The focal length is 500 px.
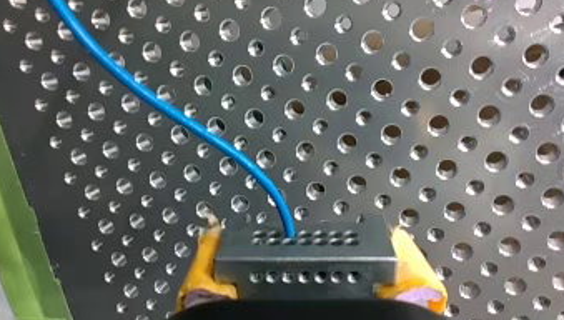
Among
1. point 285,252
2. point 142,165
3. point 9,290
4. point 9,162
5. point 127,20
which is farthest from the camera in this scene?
point 9,290

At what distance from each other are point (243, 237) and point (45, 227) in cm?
21.1

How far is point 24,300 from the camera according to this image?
0.309m

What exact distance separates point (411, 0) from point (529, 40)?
0.048m

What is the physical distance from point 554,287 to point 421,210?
6.8cm

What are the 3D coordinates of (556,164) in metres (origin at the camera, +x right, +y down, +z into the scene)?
(0.114, 0.002, 0.206)

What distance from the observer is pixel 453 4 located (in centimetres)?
19.8

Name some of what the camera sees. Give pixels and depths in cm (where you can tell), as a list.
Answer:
- blue cable (160, 104)
- perforated counter (481, 115): 21.2 cm

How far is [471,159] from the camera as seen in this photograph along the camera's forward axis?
21.4cm

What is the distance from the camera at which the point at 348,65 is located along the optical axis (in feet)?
0.708

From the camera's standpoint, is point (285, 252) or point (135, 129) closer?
point (285, 252)

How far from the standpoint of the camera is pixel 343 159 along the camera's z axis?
229mm

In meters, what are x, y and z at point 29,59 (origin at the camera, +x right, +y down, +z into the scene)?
(-0.126, -0.050, 0.256)

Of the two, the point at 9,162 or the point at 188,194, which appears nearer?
the point at 188,194

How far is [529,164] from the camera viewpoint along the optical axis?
0.208 m

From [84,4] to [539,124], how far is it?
209 millimetres

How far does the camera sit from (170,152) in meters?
0.251

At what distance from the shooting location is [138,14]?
0.774 feet
